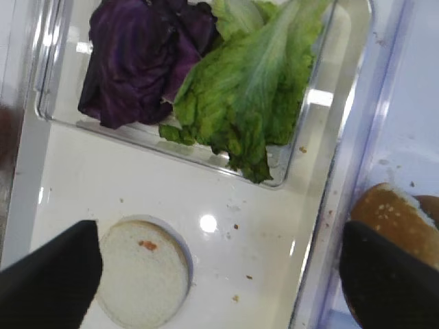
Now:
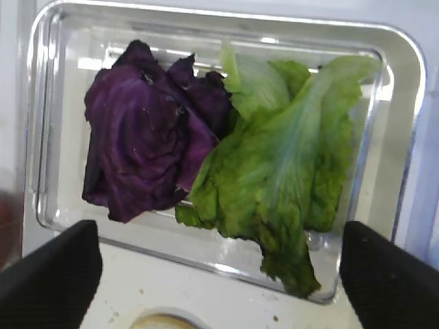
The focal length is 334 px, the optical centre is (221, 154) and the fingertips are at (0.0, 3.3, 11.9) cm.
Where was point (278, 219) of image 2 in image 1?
[245, 124]
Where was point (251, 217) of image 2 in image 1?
[222, 121]
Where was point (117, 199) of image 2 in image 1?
[109, 110]
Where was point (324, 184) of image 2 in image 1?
[285, 103]
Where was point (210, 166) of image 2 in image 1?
[193, 78]
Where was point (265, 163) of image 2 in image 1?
[238, 72]
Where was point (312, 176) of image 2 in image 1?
[275, 91]
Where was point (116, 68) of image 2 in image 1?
out of view
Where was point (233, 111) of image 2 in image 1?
[217, 38]
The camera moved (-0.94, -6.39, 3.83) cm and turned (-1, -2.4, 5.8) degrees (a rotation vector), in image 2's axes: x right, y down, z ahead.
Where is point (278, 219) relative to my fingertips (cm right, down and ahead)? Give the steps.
Match in image 1: (245, 124)
Lens distortion: small
Corrected for the turn = (245, 124) rotated by (1, 2.4, -5.8) degrees = (256, 115)
Parallax in y = 115 - 219 = -104 px
Pixels from centre = 115 - 154 = -39 px
Depth = (focal length * move down - pixels from centre * move ahead) / parallax = (334 * (-6.39) - (-39) * 3.83) / (-104) = (-2134.26 - (-149.37)) / (-104) = -1984.89 / (-104) = 19.1 cm
Right of the camera = (x - centre x) * depth / focal length = (278 - 221) * 19.1 / 334 = 3.3 cm
Down from the camera = (y - centre y) * depth / focal length = (219 - 154) * 19.1 / 334 = 3.7 cm
From the fingertips = (right, down, depth) - fingertips = (3.3, 3.7, 19.1) - (0.0, 3.3, 11.9) = (3.3, 0.4, 7.2) cm
Would the fingertips close on that exact spot? no
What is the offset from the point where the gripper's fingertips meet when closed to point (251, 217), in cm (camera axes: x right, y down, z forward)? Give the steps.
Match in image 1: (222, 121)
Lens distortion: small
Corrected for the turn = (222, 121) rotated by (1, 2.4, -5.8) degrees = (232, 114)
Parallax in y = 114 - 217 = -103 px
Pixels from centre = 114 - 154 = -40 px
Depth = (focal length * move down - pixels from centre * move ahead) / parallax = (334 * (-6.39) - (-40) * 3.83) / (-103) = (-2134.26 - (-153.2)) / (-103) = -1981.06 / (-103) = 19.2 cm
Right of the camera = (x - centre x) * depth / focal length = (251 - 221) * 19.2 / 334 = 1.7 cm
Down from the camera = (y - centre y) * depth / focal length = (217 - 154) * 19.2 / 334 = 3.6 cm
From the fingertips = (right, down, depth) - fingertips = (1.7, 3.6, 19.2) - (0.0, 3.3, 11.9) = (1.7, 0.3, 7.3) cm
Would the fingertips close on that exact spot? no
